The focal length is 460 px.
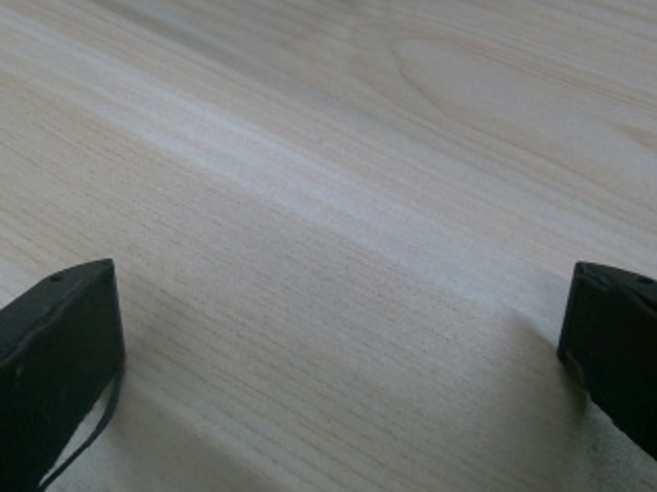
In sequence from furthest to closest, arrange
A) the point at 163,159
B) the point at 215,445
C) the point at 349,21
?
the point at 349,21 > the point at 163,159 > the point at 215,445

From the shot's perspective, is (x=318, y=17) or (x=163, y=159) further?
(x=318, y=17)

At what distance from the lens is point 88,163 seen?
117mm

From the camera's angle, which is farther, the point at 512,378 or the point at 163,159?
the point at 163,159

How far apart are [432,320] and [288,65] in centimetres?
8.6

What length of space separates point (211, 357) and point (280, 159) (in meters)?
0.055

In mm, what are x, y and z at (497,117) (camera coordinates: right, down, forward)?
(48, -36, 131)

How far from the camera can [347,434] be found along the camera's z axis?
0.091 meters

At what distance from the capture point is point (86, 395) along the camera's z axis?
0.231 ft

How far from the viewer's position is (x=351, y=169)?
0.395 feet

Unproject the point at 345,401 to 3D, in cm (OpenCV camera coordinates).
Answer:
(0.3, 3.2, 9.4)

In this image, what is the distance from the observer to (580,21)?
152 mm

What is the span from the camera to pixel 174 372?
0.309ft

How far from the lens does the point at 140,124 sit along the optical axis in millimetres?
124

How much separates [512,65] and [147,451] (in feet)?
0.470

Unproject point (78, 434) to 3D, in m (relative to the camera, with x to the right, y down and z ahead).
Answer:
(-0.050, 0.038, 0.087)

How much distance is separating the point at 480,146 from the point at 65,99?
119mm

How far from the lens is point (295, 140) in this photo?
0.407 ft

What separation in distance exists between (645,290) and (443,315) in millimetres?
39

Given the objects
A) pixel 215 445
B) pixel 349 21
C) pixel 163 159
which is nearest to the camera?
pixel 215 445

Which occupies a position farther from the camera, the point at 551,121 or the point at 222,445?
the point at 551,121

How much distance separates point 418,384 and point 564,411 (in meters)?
0.030

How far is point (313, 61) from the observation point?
13.8 cm
